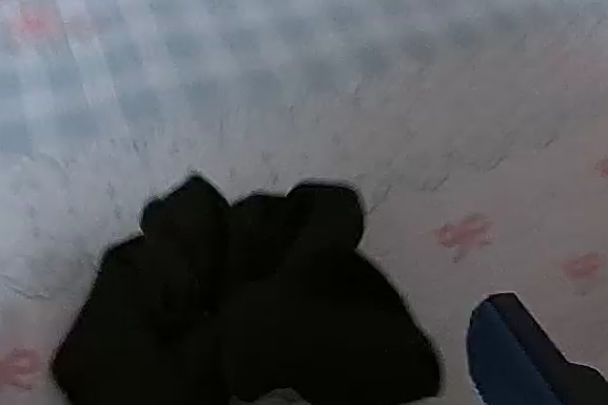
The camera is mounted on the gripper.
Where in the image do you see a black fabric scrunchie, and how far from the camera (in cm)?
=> 244,312, 12.9 cm
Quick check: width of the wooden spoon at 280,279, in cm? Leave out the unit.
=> no wooden spoon visible
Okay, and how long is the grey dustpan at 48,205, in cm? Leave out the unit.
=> not visible
